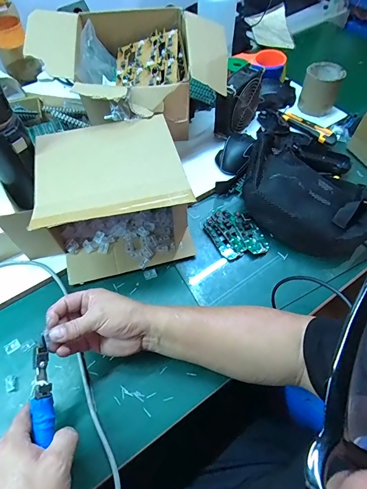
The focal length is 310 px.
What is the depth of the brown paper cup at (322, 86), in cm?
72.3
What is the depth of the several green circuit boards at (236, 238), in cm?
57.2
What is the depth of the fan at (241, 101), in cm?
67.3
